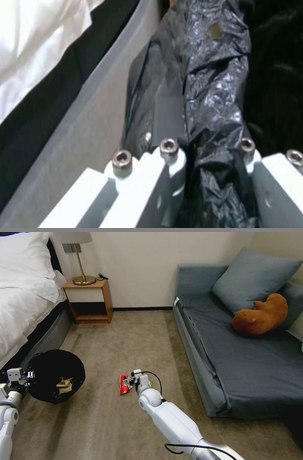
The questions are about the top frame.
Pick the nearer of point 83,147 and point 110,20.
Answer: point 83,147
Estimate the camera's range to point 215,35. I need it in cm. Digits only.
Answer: 11.1
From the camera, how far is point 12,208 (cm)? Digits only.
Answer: 39.2
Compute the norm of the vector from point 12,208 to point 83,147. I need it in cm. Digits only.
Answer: 18.1
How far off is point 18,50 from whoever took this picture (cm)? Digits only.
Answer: 33.7
